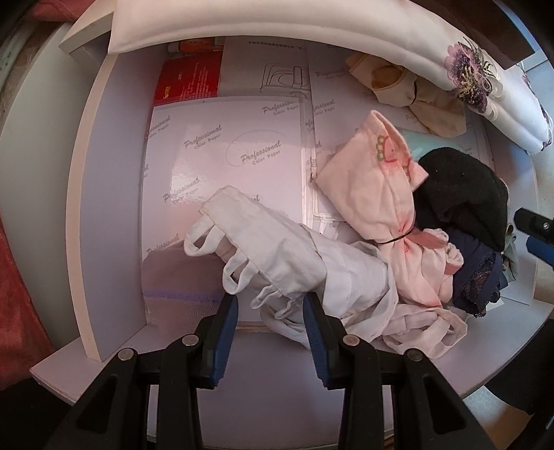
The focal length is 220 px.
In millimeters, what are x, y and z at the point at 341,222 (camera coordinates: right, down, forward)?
(58, -3, 193)

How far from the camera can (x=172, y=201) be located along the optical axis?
0.603 feet

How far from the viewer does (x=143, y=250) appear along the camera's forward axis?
18.3 cm

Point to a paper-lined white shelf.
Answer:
(106, 189)

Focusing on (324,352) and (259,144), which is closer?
(324,352)

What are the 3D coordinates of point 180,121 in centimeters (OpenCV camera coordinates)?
(-9.2, -10.2, 18.3)

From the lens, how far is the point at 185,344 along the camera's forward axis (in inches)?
2.62

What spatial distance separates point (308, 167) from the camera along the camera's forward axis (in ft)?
0.627

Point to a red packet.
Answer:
(189, 79)

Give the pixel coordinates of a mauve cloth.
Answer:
(181, 279)

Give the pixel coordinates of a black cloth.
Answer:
[464, 186]

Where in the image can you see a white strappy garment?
[293, 261]

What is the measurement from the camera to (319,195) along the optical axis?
0.631ft

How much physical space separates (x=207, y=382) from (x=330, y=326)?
0.052m

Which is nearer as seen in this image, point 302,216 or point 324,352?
point 324,352

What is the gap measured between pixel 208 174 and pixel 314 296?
139 mm

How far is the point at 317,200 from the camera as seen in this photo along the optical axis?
0.192 m

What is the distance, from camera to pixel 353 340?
0.072 metres

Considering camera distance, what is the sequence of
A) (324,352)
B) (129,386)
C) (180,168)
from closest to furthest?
(129,386), (324,352), (180,168)

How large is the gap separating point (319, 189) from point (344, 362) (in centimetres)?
15.0

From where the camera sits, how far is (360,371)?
2.23 inches
